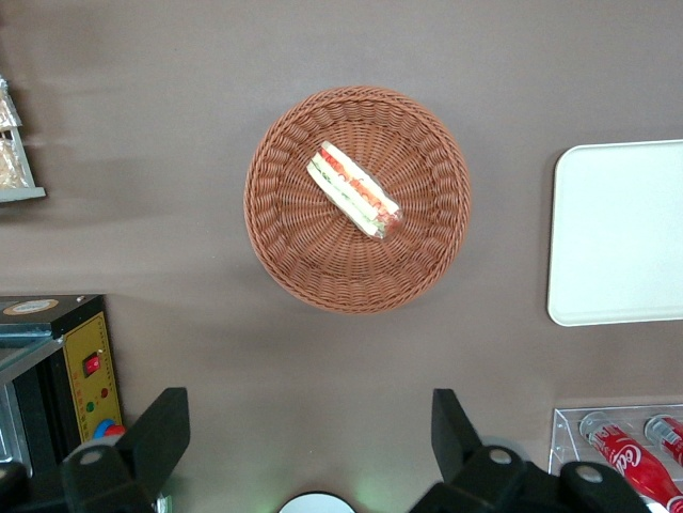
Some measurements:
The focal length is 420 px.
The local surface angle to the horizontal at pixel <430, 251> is 50 deg.
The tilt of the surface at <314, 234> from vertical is 89 deg.
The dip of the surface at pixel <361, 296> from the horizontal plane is 54 deg.
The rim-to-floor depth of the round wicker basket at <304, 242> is 4.7 cm.
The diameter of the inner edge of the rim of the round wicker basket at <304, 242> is 27.5 cm.
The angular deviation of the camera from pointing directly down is 12 deg.
